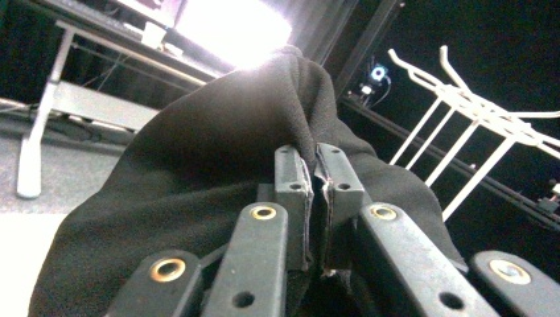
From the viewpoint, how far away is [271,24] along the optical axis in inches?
68.89

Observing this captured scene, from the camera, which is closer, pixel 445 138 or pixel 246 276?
pixel 246 276

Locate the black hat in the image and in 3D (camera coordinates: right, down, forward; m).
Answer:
(218,152), at (-0.031, -0.003, 0.143)

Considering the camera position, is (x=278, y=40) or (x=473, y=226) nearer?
(x=473, y=226)

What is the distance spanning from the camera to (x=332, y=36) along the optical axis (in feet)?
7.234

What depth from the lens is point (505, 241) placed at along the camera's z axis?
1.025 metres

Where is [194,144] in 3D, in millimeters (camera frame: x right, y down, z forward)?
(-44, -7, 147)

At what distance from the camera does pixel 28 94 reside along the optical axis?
173.9cm

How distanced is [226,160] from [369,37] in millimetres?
1527

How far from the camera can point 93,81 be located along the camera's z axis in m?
1.705

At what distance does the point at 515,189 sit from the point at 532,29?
0.620m

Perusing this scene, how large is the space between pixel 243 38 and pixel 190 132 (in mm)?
1725

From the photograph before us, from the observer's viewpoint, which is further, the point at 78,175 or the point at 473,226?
the point at 78,175

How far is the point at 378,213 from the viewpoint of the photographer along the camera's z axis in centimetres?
7.4

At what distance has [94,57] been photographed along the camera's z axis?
1.653 metres

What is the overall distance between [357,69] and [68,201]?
5.079 feet

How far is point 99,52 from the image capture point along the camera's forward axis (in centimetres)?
163.4

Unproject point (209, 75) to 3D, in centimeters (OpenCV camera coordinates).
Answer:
(-28.4, -33.2, 114.7)
